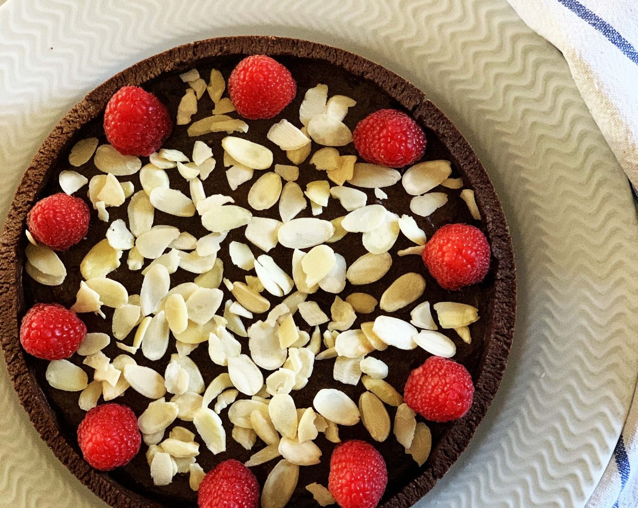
Input: How wide do my fingers need to spread to hold the fresh raspberry seen at 389,139?
A. 3.3 centimetres B. 1.8 centimetres
Output: B
Input: Jaw opening for the toasted almond slice seen at 304,232?
Output: 1.0 centimetres.
Input: depth from camera for the toasted almond slice seen at 304,232
A. 15.1 centimetres B. 30.8 centimetres
Output: B
Input: Measure the fresh raspberry seen at 389,139 to the toasted almond slice seen at 304,232, straight line.
A. 4.2 centimetres B. 2.8 centimetres C. 6.3 centimetres
Output: A
Input: Estimate the physical length of the toasted almond slice seen at 304,232 from the picture.
Output: 1.9 centimetres.
